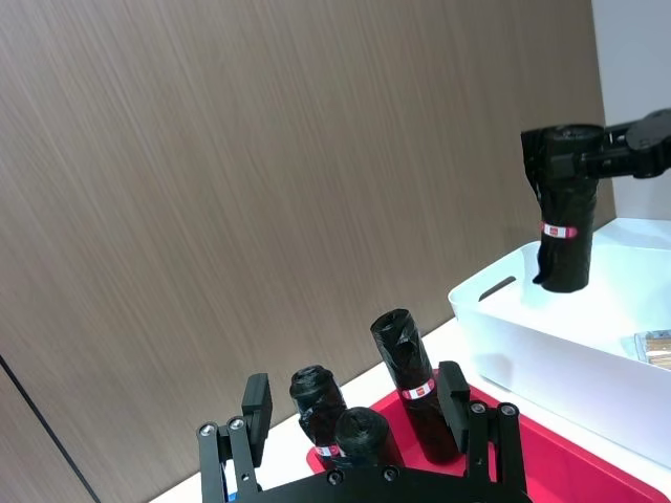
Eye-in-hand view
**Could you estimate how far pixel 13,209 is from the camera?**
Around 414mm

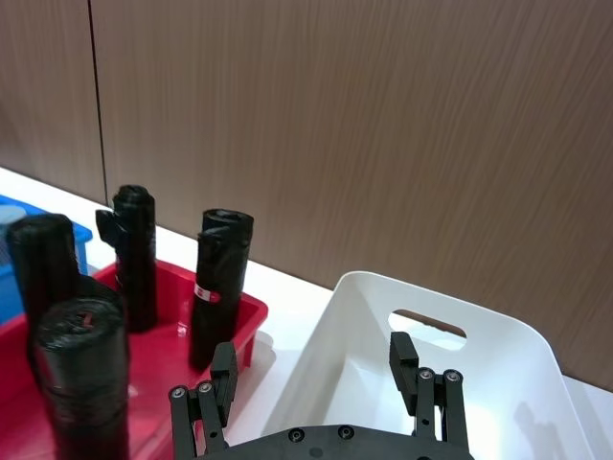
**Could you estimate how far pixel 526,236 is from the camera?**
Around 426mm

